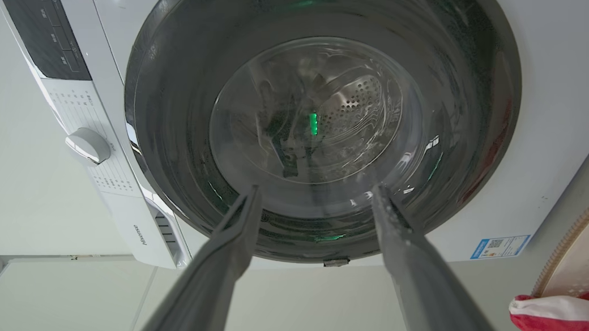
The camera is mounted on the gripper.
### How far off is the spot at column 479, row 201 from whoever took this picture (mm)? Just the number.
463

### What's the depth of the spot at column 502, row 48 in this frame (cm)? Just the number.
28.2

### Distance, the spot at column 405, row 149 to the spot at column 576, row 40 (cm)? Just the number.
25.4

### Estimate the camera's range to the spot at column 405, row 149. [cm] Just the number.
40.9

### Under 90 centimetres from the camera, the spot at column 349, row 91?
Yes.

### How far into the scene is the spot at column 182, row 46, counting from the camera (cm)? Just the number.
29.2

